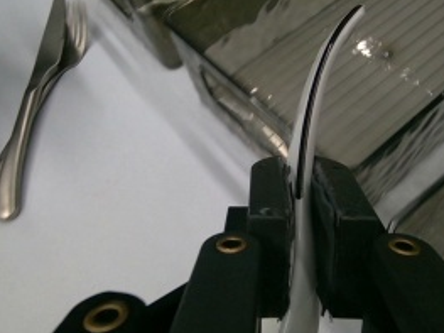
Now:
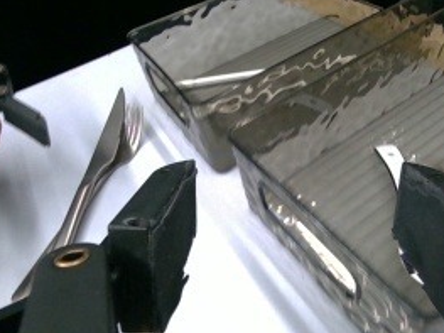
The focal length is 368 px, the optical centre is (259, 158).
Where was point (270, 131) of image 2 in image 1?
[213, 16]
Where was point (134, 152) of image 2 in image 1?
[81, 54]
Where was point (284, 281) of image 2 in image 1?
[234, 166]
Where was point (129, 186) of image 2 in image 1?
[79, 89]
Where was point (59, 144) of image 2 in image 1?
[3, 51]
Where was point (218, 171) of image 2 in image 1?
[169, 67]
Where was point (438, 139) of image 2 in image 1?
[390, 22]
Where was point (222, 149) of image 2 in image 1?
[168, 43]
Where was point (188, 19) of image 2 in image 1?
out of view
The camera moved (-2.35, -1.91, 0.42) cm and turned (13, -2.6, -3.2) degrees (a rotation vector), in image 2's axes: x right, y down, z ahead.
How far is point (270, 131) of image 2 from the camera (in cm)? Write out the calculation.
Match in image 1: (213, 16)
Lens distortion: small
Corrected for the turn = (213, 16) rotated by (-13, 2.6, 3.2) degrees = (237, 104)
Disparity in x = 237 - 270 = -33 px
Pixels from centre = 237 - 259 = -22 px
Depth = (focal length * move right - pixels from centre * move ahead) / disparity = (368 * (-2.35) - (-22) * 0.42) / (-33) = (-864.8 - (-9.24)) / (-33) = -855.56 / (-33) = 25.9 cm
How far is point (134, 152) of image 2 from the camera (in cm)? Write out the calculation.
Match in image 1: (81, 54)
Lens distortion: small
Corrected for the turn = (81, 54) rotated by (-13, 2.6, 3.2) degrees = (111, 133)
Disparity in x = 111 - 134 = -23 px
Pixels from centre = 111 - 259 = -148 px
Depth = (focal length * move right - pixels from centre * move ahead) / disparity = (368 * (-2.35) - (-148) * 0.42) / (-23) = (-864.8 - (-62.16)) / (-23) = -802.64 / (-23) = 34.9 cm
